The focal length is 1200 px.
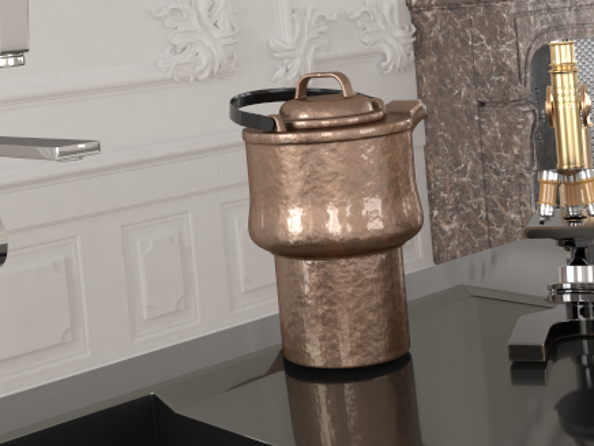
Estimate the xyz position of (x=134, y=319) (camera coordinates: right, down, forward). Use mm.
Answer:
(-549, 322, 4096)

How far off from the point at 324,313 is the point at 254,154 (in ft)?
0.54

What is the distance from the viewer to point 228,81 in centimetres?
430

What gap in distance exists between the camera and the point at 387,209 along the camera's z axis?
1.15 meters

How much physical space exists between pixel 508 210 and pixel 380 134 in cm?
371

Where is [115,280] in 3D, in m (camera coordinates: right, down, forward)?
(-0.60, 0.19, 4.02)

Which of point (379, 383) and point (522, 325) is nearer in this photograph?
point (379, 383)

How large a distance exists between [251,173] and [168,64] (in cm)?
295

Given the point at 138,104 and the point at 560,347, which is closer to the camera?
the point at 560,347

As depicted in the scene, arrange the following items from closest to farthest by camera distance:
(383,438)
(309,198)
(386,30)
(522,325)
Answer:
(383,438) → (309,198) → (522,325) → (386,30)

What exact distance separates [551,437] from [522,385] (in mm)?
123

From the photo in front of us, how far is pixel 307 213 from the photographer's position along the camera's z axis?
44.8 inches

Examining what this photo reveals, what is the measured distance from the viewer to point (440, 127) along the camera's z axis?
4.93 metres

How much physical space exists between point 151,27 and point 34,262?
2.91 ft

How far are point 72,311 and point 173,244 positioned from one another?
438 millimetres

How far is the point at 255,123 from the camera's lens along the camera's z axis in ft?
3.81

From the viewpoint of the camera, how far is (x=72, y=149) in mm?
841

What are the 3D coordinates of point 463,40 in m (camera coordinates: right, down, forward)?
(0.66, -0.72, 4.76)

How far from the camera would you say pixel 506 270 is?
5.02ft

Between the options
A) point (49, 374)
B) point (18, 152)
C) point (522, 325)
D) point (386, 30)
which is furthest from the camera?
point (386, 30)

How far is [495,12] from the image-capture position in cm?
462

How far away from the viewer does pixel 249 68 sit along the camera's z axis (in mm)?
4363
